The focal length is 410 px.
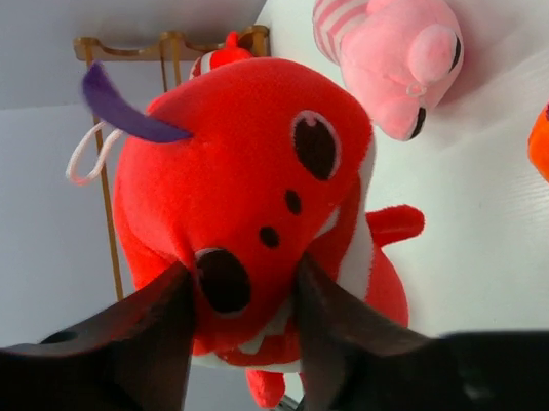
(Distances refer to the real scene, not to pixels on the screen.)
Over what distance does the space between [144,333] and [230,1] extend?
68.8 centimetres

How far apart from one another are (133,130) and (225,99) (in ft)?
0.094

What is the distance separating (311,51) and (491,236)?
352mm

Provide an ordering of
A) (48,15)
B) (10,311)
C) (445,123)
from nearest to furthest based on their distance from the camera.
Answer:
(445,123), (48,15), (10,311)

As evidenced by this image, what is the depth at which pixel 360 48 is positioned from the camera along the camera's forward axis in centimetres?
32.3

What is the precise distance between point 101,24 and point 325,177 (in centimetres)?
64.9

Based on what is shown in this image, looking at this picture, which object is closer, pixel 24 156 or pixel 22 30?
pixel 22 30

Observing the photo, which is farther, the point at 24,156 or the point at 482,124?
the point at 24,156

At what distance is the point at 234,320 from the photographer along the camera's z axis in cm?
12.4

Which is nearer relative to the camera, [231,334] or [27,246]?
[231,334]

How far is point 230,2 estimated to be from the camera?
0.664 meters

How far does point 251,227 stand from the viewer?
4.71 inches

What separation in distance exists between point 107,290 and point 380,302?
0.784 meters

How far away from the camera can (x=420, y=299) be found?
417 mm

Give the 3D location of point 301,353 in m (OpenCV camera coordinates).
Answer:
(0.008, 0.044, 0.122)

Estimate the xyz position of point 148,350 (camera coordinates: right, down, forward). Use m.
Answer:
(-0.025, 0.029, 0.079)

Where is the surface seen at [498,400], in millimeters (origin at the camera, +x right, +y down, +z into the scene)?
(17, 15, 31)

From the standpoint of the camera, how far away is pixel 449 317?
38.2 cm

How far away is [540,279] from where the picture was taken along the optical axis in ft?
0.971

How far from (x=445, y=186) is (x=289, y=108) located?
0.938 feet

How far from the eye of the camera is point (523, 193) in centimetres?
30.0

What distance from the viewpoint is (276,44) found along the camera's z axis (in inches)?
25.92

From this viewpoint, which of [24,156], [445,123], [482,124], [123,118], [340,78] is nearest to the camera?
[123,118]
